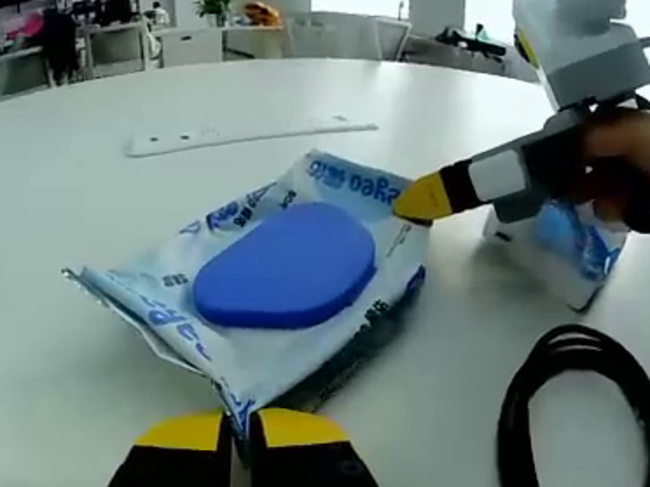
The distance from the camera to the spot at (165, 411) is 12.8 centimeters.
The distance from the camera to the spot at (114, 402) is 12.5 centimeters.
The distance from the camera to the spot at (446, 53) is 215.2 centimeters.
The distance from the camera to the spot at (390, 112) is 53.3 centimeters.
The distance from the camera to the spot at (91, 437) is 11.0 centimeters.
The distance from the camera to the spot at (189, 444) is 7.9 centimeters.
